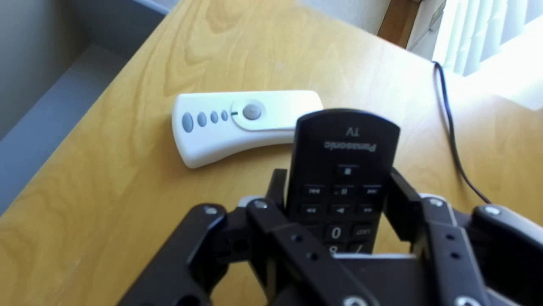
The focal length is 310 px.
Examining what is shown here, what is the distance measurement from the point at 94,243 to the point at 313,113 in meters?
0.195

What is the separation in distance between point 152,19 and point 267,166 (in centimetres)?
31.4

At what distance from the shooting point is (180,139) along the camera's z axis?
24.3 cm

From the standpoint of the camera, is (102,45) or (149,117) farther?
(102,45)

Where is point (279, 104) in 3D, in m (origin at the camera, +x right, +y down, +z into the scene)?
(0.006, -0.042, 0.264)

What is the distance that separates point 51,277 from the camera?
21.8 centimetres

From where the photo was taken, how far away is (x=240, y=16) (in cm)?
33.6

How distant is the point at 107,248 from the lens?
0.231m

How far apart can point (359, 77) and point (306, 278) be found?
29.0cm

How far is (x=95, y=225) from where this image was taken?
236 millimetres

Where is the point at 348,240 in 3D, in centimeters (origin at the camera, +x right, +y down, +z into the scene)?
(3.7, 4.2, 15.0)

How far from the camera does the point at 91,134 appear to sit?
0.262 metres

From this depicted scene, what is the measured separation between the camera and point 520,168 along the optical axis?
326 millimetres

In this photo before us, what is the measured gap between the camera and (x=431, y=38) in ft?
3.755

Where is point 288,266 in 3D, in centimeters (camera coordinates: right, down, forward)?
(0.4, 3.2, 8.9)

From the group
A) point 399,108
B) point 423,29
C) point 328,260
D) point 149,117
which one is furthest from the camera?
point 423,29

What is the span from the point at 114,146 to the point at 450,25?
0.841 meters

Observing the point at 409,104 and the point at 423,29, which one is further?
the point at 423,29

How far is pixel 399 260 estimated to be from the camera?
95 millimetres

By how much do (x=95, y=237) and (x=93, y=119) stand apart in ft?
0.329

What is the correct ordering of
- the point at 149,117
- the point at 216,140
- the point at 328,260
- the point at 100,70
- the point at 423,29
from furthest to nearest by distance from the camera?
1. the point at 423,29
2. the point at 100,70
3. the point at 149,117
4. the point at 216,140
5. the point at 328,260

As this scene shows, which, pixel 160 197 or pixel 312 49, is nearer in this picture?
pixel 160 197

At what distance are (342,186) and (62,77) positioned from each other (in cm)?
57.3
